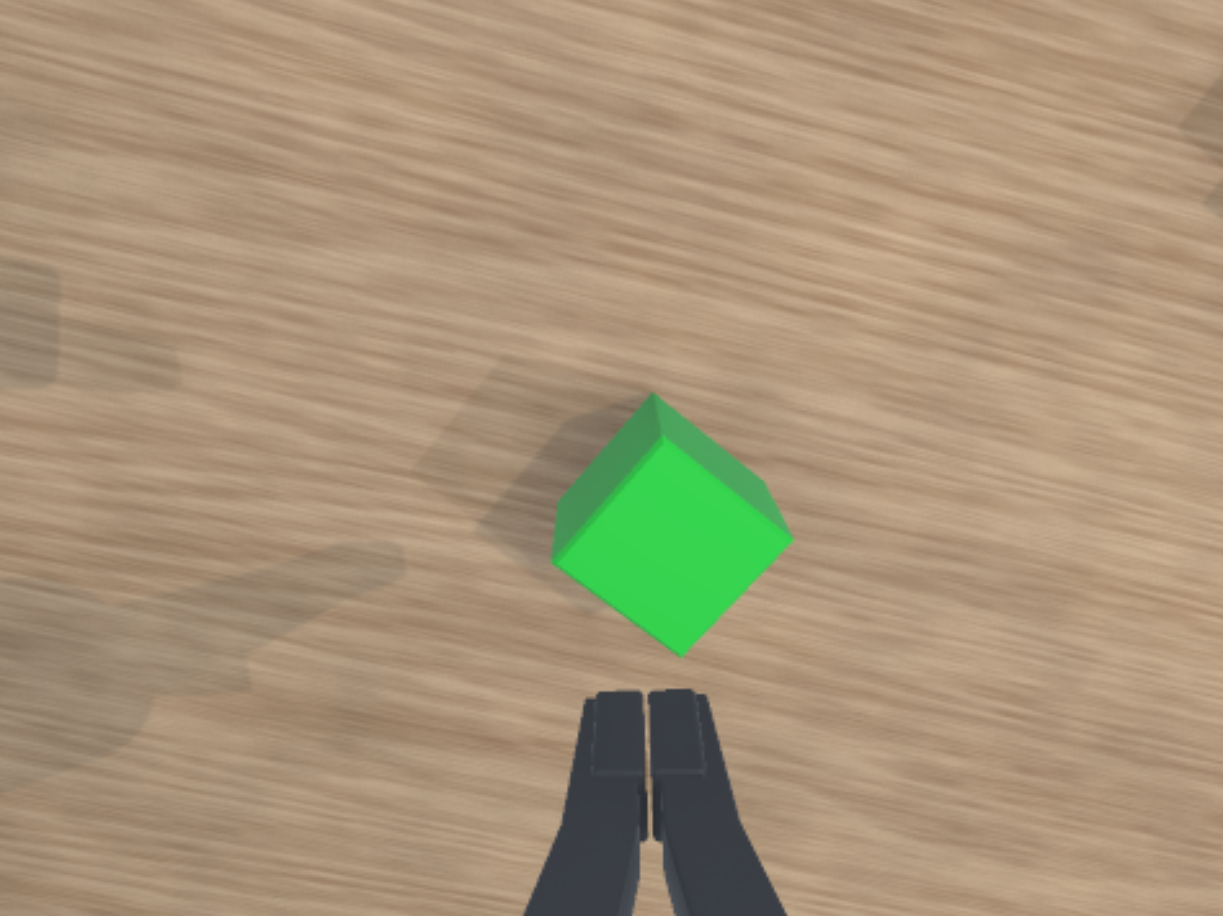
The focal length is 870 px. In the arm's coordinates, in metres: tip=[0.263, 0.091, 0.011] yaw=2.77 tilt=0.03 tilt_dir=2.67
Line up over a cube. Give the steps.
Cube: pixel (666, 527)
Spot straight below the gripper: (631, 528)
Error right in the picture ≈ 0.010 m
Error up in the picture ≈ 0.000 m
Picture right, in the arm's axes = (cos(yaw), sin(yaw)) = (cos(2.77), sin(2.77)) = (-0.932, 0.363)
Picture up, in the arm's axes = (-sin(yaw), cos(yaw)) = (-0.363, -0.932)
Move = error right × picture right + error up × picture up = 0.010 × (-0.932, 0.363) + 0.000 × (-0.363, -0.932) = (-0.009, 0.004) m
New position = tip + move = (0.263, 0.091) + (-0.009, 0.004) = (0.254, 0.095) m
Length of the move = √((-0.009)² + 0.004²) = 0.010 m
Already lined up (within 0.02 m)? 0.010 < 0.02, so yes
